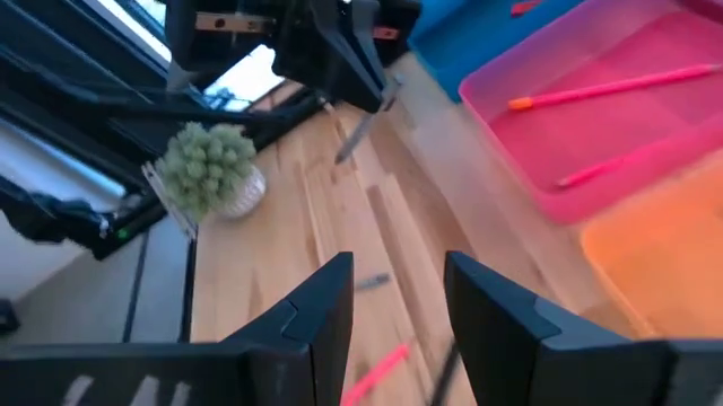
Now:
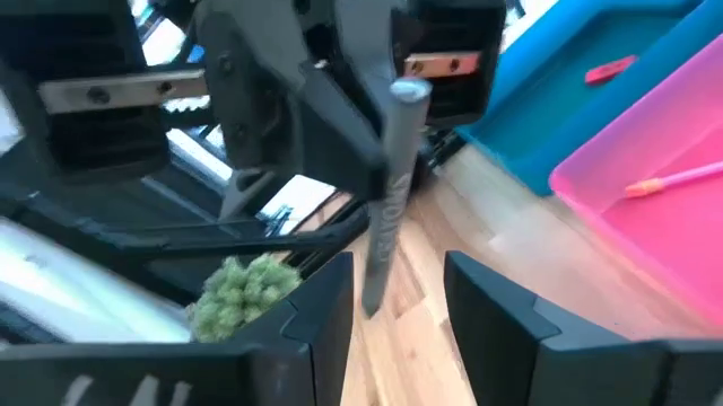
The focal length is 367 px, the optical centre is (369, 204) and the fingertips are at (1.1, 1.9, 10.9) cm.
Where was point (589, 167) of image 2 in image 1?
[487, 82]
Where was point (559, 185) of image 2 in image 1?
[465, 94]
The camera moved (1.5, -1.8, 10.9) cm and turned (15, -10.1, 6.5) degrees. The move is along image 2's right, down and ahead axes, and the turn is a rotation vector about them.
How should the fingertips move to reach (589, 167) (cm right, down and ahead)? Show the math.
Same point in image 1: (487, 82)
Lens distortion: small
Without the rotation = (487, 82) rotated by (-15, 10.1, -6.5) degrees = (545, 161)
Parallax in x = 545 − 589 = -44 px
Pixels from centre = 545 − 369 = 176 px
Depth = (focal length × move right − pixels from centre × move ahead) / parallax = (367 × 1.5 − 176 × 10.9) / (-44) = (550.5 − 1918.4) / (-44) = -1367.9 / (-44) = 31.1 cm
Right of the camera ≈ 18.8 cm
Down from the camera ≈ -3.1 cm
Offset = (right, down, depth) − fingertips = (18.8, -3.1, 31.1) − (1.1, 1.9, 10.9) = (17.7, -5.0, 20.2) cm
Is that point where the fingertips would close? no
